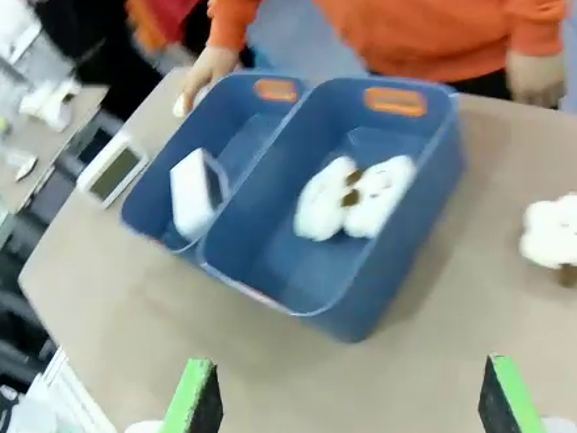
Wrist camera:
For this photo, is the point at (273, 30) or the point at (3, 215) closer to the camera?
That would be the point at (3, 215).
Along the camera's optical axis, how much farther is the point at (531, 110) than the point at (564, 394)?
0.17 m more distance.
The point at (146, 318) — depth?
About 0.65 m from the camera.
